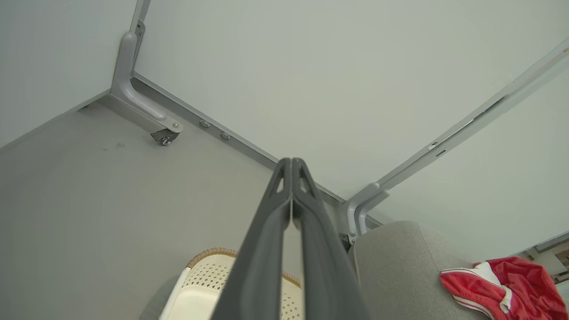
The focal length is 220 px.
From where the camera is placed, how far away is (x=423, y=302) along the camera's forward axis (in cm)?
46.7

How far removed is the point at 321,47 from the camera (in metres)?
0.59

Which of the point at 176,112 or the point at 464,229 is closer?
the point at 176,112

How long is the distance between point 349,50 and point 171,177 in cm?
59.8

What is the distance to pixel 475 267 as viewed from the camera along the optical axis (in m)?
0.51

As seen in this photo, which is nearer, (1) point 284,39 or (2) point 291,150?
(1) point 284,39

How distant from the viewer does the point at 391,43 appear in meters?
0.57

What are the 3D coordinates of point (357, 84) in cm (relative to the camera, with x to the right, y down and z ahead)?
(21.1, -20.6, 64.3)

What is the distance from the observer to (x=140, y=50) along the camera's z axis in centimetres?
61.8

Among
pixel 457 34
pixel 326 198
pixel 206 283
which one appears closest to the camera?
pixel 206 283

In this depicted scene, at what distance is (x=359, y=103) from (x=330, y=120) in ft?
0.34

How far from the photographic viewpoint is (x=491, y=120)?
679 mm

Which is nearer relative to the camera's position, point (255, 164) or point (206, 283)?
point (206, 283)

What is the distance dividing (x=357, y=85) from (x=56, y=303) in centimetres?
80.5

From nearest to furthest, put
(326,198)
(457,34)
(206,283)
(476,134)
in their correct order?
(206,283), (457,34), (476,134), (326,198)

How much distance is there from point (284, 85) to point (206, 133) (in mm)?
342

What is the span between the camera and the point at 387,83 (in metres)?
0.64

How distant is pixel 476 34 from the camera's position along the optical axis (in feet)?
1.78

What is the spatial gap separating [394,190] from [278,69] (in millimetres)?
661

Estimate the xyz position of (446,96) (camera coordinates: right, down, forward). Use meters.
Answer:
(0.486, -0.175, 0.647)

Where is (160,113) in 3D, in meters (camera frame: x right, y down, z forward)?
(-0.353, -0.115, 0.614)

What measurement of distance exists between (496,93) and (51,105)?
1.12 m

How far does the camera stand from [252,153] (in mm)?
872
